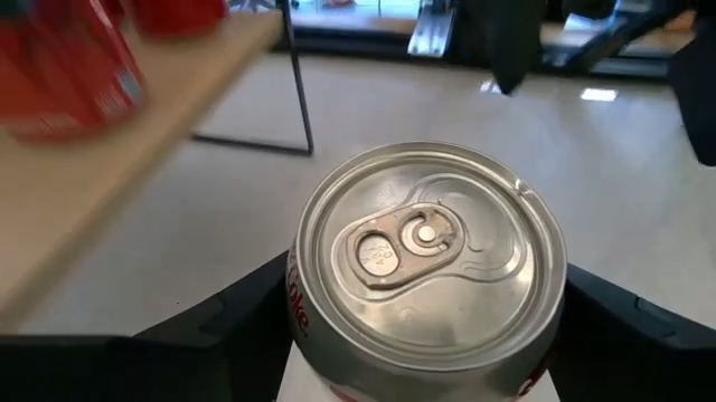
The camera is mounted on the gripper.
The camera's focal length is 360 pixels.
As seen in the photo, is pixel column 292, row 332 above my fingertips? No.
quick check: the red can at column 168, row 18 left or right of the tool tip Left.
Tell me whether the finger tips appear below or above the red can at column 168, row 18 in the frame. Below.
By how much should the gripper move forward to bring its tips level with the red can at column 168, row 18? Approximately 15.6 cm.
